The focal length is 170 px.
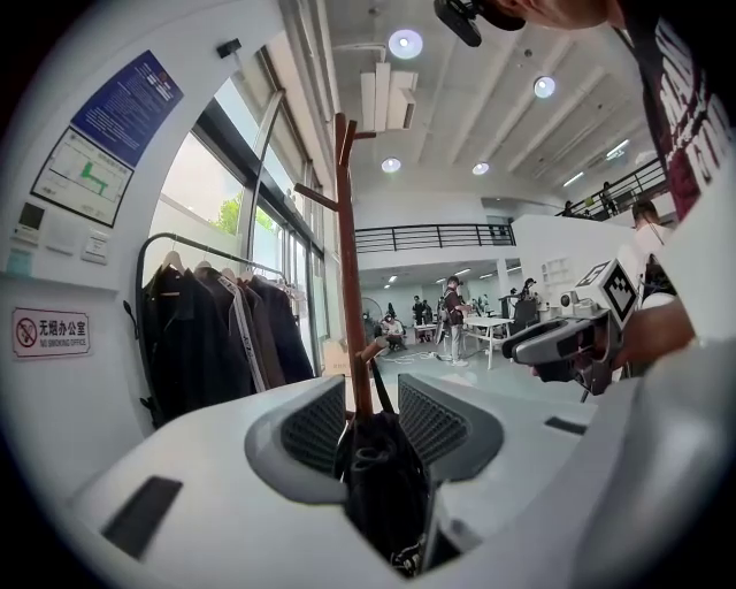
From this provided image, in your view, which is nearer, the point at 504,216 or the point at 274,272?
the point at 274,272

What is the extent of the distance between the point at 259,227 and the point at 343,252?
70.34 inches

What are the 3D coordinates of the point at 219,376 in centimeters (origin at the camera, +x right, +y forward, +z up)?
(-44.0, 38.4, -24.6)

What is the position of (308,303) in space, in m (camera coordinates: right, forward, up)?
(-1.029, 2.848, -0.176)

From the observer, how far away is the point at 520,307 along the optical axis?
2764 millimetres

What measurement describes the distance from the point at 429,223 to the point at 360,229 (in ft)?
7.19

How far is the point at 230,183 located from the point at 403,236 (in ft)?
15.41

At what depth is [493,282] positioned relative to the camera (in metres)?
5.56

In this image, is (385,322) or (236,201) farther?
(385,322)

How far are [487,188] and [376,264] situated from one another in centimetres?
500.5

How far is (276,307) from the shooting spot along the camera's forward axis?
812mm

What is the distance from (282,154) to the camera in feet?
7.02

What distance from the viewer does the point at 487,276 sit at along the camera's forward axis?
5.64 metres

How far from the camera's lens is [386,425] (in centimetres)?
23.3

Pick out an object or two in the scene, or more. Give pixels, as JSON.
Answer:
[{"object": "bag", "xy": [385, 484]}]

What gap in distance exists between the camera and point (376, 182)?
5.31m

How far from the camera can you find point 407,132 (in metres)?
3.53
